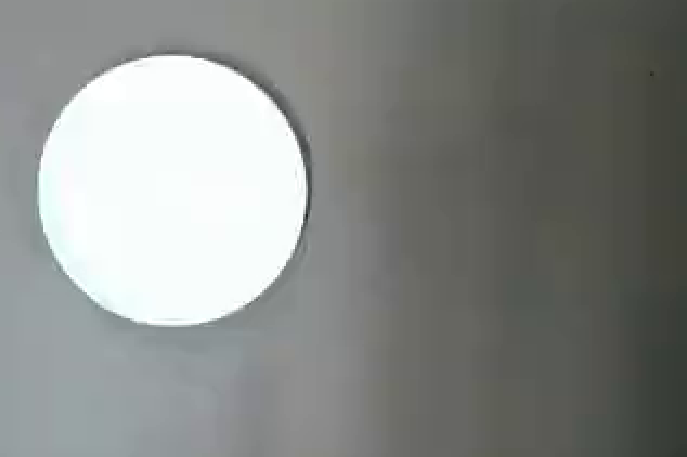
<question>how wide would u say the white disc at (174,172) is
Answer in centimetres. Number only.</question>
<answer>18.6</answer>
